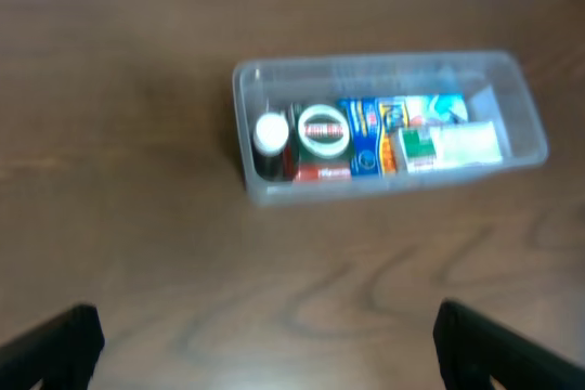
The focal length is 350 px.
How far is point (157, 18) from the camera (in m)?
0.450
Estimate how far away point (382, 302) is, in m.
0.395
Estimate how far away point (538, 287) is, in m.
0.424
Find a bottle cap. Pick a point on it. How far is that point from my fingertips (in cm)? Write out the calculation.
Where the fingertips would meet: at (255, 320), depth ~ 9.5 cm
Bottle cap: at (272, 125), depth ~ 30.3 cm
Ahead = object depth - fingertip depth = 30.3 - 9.5 = 20.8 cm
Right of the fingertips ~ 1.2 cm
Down from the fingertips ~ -9.5 cm
Straight-line distance = sqrt(ahead**2 + right**2 + down**2) = sqrt(20.8**2 + 1.2**2 + (-9.5)**2) = 22.9 cm
